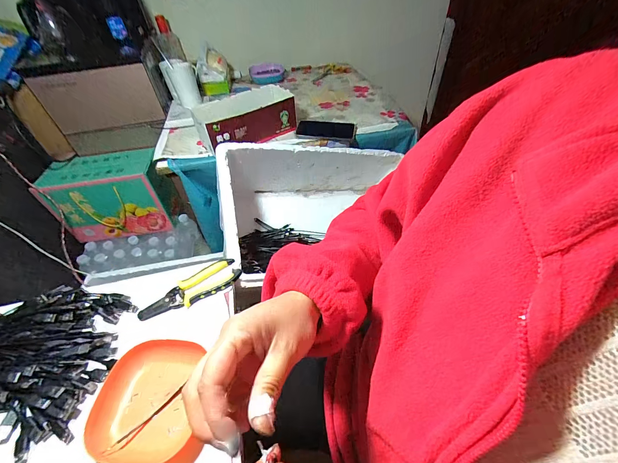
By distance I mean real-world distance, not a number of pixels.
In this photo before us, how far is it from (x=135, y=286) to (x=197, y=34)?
2.723 ft

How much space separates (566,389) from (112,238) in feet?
3.767

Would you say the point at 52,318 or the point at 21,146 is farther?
the point at 21,146

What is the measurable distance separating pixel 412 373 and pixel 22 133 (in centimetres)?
111.2

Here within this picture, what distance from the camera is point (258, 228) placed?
802 millimetres

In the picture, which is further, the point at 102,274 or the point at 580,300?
the point at 102,274

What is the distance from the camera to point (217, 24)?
32.59 inches

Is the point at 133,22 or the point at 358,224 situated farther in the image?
the point at 133,22

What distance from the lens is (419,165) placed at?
0.248m

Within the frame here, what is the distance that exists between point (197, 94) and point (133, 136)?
0.240 m

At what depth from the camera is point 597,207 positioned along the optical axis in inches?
5.46

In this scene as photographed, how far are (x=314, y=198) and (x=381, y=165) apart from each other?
0.224 m

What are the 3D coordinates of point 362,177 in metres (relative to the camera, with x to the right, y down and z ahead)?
(0.166, -0.166, 0.878)

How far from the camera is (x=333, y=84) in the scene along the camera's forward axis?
1.017 metres

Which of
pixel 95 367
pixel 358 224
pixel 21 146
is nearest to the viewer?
pixel 358 224

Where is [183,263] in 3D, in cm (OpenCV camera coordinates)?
(-39.8, 10.3, 90.5)

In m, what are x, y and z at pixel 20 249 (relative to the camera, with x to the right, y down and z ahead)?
(-0.743, 0.046, 0.735)

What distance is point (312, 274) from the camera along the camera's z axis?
0.273 metres

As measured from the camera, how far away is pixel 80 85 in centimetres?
74.9

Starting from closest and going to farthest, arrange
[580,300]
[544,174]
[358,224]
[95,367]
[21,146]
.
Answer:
1. [580,300]
2. [544,174]
3. [358,224]
4. [95,367]
5. [21,146]

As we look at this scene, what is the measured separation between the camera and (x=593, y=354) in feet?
0.493

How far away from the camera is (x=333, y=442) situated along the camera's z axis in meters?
0.375

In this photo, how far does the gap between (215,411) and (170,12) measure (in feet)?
3.578
